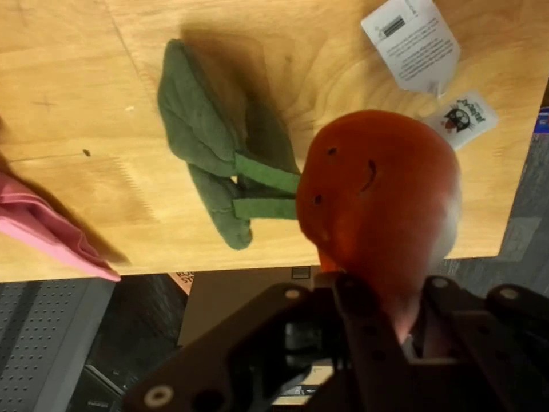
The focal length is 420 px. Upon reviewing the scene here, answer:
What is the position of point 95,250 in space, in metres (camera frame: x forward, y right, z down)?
(0.393, -0.163, 0.041)

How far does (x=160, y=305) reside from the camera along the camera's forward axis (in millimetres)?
1709

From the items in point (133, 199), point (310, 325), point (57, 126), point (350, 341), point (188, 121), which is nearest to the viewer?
point (350, 341)

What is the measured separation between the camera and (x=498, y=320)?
101 millimetres

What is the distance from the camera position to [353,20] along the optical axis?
0.733 feet

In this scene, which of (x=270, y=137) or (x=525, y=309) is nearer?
(x=525, y=309)

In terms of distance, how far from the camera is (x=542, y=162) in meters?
1.22

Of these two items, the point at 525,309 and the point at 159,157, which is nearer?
the point at 525,309

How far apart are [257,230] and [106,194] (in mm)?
123

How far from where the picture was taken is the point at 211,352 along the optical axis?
0.316ft

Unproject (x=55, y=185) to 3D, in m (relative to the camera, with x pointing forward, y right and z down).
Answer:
(0.334, -0.169, -0.016)

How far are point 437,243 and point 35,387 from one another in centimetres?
116.4

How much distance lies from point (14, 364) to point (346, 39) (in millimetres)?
1188

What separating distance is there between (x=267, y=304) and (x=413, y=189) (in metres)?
0.06

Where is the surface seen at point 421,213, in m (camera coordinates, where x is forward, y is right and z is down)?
(0.123, 0.044, 0.002)

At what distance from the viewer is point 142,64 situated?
25.2cm

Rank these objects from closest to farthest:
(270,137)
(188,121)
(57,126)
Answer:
1. (188,121)
2. (270,137)
3. (57,126)

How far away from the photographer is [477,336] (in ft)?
0.30

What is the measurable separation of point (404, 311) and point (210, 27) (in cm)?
18.5

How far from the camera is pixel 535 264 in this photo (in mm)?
1610

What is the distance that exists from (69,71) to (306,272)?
680 millimetres

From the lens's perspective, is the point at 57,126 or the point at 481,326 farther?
the point at 57,126

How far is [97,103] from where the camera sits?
274 millimetres
